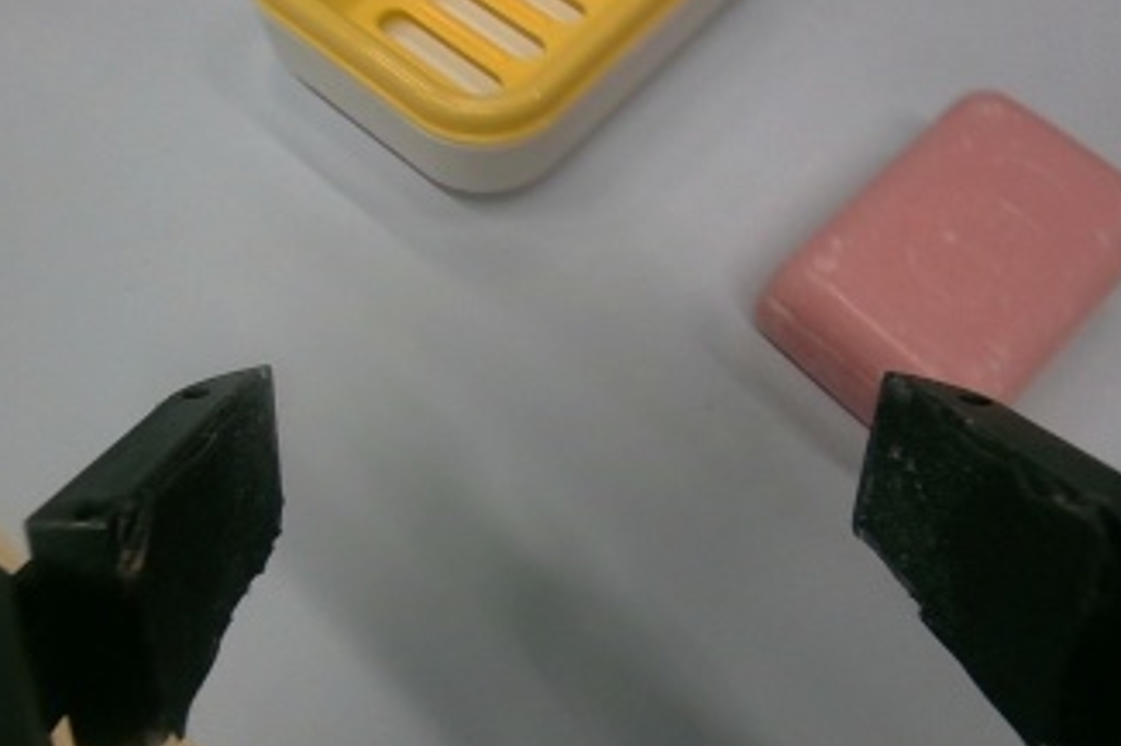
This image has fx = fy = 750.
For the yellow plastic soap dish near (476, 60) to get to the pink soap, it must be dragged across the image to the right.
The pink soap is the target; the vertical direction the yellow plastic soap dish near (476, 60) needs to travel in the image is down.
